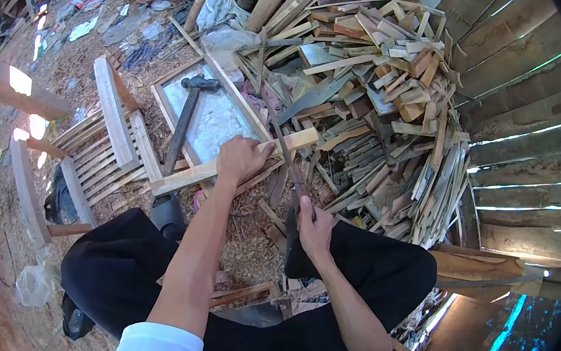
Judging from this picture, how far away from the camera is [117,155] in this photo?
1.184ft

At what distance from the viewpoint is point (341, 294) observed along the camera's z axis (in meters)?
0.342

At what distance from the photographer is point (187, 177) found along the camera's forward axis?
0.459 m

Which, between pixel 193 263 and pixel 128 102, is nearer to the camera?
pixel 193 263

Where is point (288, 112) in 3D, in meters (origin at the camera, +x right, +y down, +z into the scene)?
(0.032, -0.227, 0.778)

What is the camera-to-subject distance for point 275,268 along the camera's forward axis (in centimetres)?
71.8

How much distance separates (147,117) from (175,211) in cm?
37.3

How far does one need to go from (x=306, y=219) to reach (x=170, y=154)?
1.087 feet

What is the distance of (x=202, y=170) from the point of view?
1.527 feet

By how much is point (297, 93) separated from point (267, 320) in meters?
0.771

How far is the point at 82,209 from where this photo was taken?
0.541m

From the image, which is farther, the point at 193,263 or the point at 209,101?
the point at 209,101

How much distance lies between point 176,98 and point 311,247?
19.48 inches

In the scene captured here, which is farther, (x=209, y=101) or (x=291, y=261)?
(x=291, y=261)

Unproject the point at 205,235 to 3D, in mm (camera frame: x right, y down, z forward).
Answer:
(-99, 81, 277)

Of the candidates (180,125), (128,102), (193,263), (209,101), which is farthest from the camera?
(128,102)

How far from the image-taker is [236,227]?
0.719 m

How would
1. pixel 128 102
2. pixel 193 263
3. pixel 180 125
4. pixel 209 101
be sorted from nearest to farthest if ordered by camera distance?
pixel 193 263
pixel 180 125
pixel 209 101
pixel 128 102

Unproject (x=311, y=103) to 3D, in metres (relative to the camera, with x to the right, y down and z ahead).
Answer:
(0.105, -0.239, 0.710)

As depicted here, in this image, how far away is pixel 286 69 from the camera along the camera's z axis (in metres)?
0.837

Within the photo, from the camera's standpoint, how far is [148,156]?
0.631 metres

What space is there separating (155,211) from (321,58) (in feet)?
2.504

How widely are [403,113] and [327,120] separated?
30.3cm
